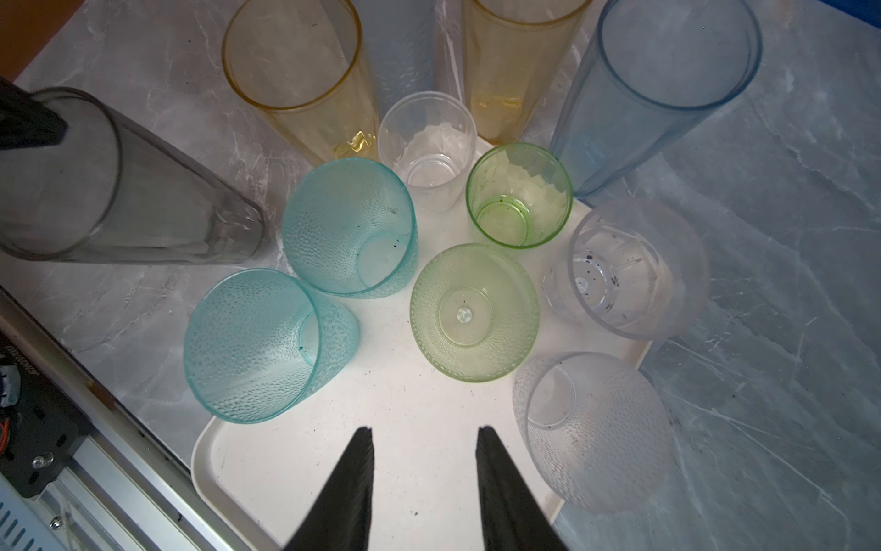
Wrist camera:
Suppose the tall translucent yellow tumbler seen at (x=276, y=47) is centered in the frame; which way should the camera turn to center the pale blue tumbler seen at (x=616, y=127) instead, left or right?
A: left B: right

B

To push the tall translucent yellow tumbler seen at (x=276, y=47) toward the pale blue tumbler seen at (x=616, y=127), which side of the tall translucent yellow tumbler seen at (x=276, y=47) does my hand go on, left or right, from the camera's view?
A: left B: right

A

